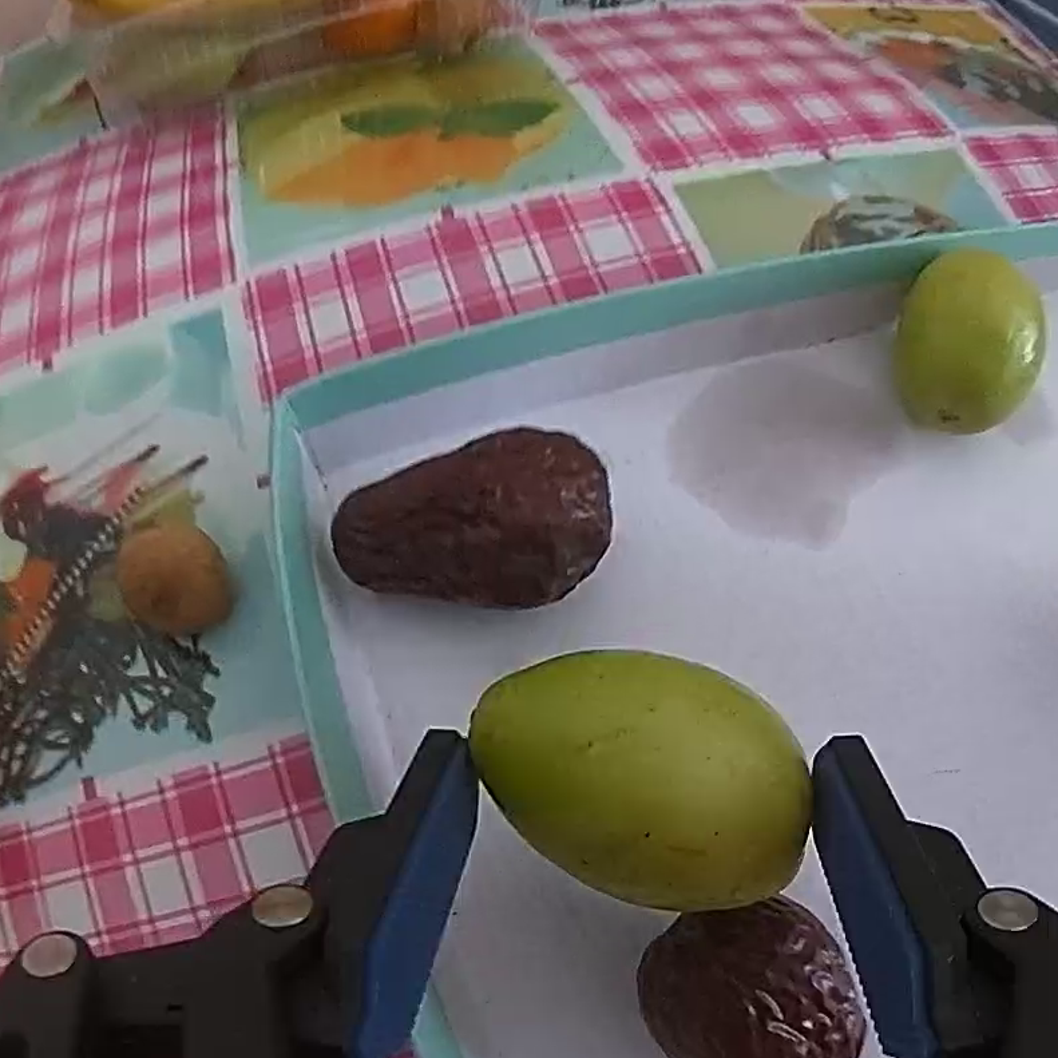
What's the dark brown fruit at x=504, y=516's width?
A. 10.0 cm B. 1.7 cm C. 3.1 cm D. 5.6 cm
C. 3.1 cm
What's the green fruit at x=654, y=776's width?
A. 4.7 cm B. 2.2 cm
A. 4.7 cm
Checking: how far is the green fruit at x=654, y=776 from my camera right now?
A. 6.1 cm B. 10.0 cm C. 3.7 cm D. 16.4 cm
B. 10.0 cm
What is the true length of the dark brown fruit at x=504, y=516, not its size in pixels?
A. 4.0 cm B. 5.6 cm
B. 5.6 cm
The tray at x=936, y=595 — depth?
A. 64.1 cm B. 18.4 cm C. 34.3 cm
B. 18.4 cm
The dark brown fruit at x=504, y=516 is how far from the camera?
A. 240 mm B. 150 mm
B. 150 mm
